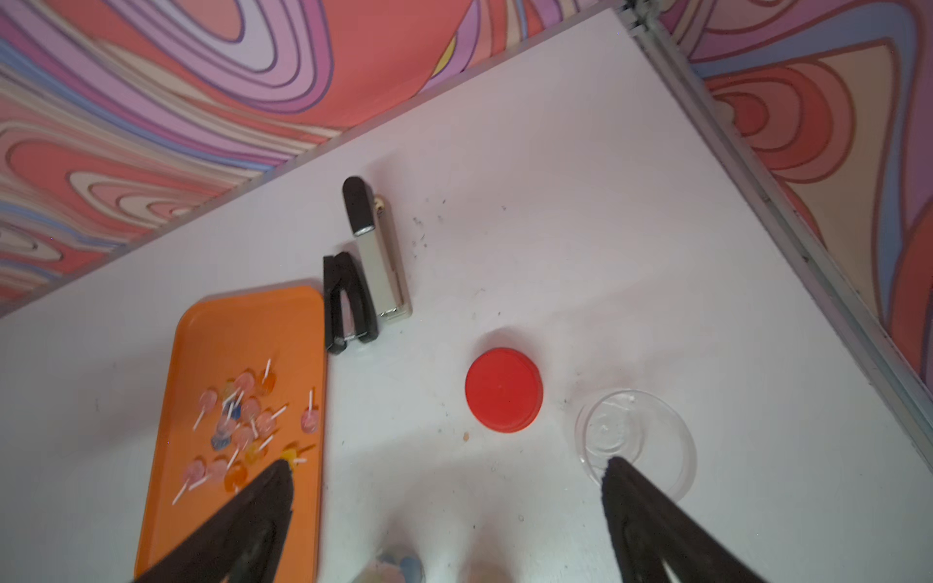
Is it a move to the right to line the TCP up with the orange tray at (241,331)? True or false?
False.

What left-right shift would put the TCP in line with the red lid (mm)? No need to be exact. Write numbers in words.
Right: forty-six millimetres.

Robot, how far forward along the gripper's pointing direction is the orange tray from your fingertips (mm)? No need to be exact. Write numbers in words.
Two hundred eighty-eight millimetres.

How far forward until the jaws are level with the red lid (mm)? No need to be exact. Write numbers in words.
One hundred seventy millimetres.

